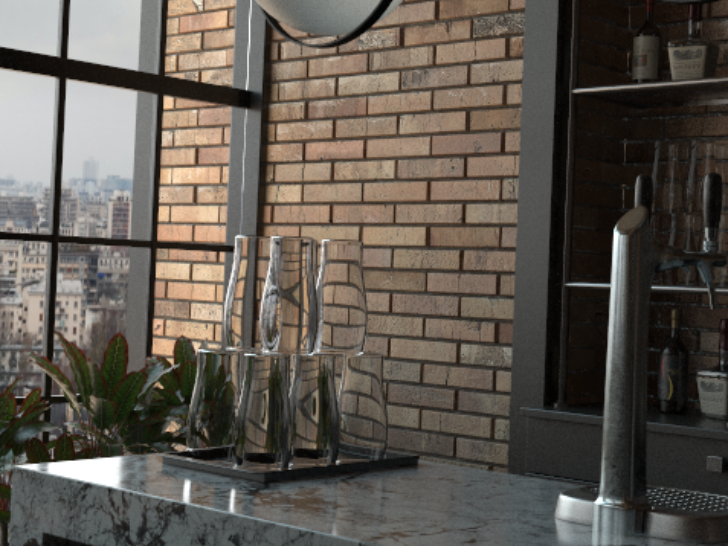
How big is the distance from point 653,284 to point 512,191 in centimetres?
54

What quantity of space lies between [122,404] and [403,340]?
0.96 meters

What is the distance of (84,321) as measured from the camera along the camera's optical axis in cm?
436

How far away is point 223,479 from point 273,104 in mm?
2656

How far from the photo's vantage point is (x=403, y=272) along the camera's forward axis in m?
4.35

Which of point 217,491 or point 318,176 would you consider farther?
point 318,176

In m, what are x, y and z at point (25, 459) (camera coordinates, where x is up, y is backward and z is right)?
(-0.54, -3.93, -0.98)

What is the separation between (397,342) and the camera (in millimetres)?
4348

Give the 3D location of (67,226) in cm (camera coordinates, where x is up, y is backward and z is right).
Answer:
(15, -430, -94)

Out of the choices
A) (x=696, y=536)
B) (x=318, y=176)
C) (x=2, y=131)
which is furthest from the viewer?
(x=318, y=176)

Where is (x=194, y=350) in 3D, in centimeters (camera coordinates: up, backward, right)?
(-24, -431, -54)

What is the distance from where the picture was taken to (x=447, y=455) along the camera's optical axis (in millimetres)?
4200

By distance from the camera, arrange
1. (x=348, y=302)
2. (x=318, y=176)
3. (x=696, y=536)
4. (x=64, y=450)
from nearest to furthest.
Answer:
(x=696, y=536)
(x=348, y=302)
(x=64, y=450)
(x=318, y=176)

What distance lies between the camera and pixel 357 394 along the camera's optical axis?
251 cm

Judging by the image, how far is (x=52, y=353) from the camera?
4258mm

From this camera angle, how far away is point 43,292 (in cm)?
424

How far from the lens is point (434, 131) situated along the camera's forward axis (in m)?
4.28

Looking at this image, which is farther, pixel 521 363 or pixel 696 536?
pixel 521 363

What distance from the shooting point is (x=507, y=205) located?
160 inches

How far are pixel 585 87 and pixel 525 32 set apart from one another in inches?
10.2

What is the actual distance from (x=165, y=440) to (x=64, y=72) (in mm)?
1212

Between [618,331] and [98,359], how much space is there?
9.04 feet

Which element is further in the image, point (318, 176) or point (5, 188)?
point (318, 176)
